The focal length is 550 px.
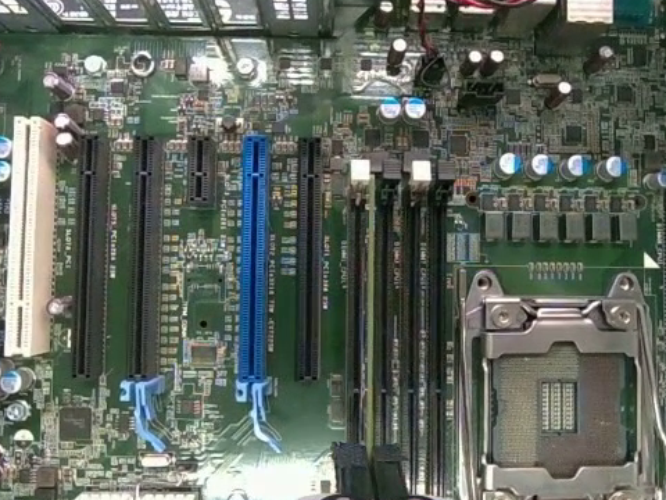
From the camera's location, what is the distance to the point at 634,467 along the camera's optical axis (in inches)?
8.04

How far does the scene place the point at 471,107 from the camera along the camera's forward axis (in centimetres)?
21.7

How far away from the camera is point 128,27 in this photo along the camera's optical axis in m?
0.21

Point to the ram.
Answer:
[371, 321]

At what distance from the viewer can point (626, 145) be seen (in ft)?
0.71

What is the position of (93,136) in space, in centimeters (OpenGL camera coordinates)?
(-8.9, 4.2, -20.4)

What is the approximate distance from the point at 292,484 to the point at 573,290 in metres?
0.13

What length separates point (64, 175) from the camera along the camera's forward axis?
212 mm

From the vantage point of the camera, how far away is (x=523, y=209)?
21.4 cm

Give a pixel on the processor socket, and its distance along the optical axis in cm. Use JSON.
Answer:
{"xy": [564, 397], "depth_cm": 20.7}

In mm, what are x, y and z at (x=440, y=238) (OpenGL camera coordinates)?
(41, 5, -209)

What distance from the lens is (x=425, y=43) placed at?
19.6cm

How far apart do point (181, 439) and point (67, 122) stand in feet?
0.41

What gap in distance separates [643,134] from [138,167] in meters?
0.20

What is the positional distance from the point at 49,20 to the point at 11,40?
21 mm

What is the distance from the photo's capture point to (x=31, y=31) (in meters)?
0.22
